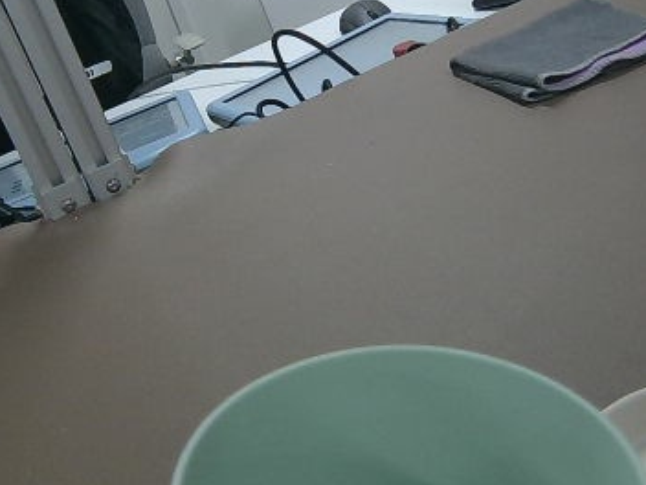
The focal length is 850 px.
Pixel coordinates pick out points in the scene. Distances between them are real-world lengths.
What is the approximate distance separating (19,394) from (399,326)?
186mm

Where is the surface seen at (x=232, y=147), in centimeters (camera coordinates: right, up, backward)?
(-6.6, 6.9, -61.8)

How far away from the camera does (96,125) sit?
58.8cm

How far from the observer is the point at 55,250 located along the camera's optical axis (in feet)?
1.82

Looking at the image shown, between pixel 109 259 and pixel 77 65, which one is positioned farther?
pixel 77 65

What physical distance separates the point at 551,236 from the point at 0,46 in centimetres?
37.4

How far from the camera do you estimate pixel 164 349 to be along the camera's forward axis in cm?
40.5

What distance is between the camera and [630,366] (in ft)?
0.96

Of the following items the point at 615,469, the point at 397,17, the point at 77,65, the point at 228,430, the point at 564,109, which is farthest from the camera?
the point at 397,17

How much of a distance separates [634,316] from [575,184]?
0.374 ft

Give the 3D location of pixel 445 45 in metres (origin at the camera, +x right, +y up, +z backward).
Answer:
(0.099, 0.160, -0.680)

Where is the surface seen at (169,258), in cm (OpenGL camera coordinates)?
(-8.7, -0.9, -49.0)

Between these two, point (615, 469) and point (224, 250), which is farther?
point (224, 250)

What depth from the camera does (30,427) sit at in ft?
1.26

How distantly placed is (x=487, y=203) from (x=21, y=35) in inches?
12.83

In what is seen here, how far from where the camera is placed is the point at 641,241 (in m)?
0.35

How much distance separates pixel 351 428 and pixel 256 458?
22 millimetres

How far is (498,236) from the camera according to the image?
1.300ft

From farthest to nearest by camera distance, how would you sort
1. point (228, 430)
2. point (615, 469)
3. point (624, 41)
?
point (624, 41) → point (228, 430) → point (615, 469)

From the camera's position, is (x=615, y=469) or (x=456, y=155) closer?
(x=615, y=469)

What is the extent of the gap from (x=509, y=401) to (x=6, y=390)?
1.016 feet

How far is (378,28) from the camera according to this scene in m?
1.08

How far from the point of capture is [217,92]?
3.623 feet
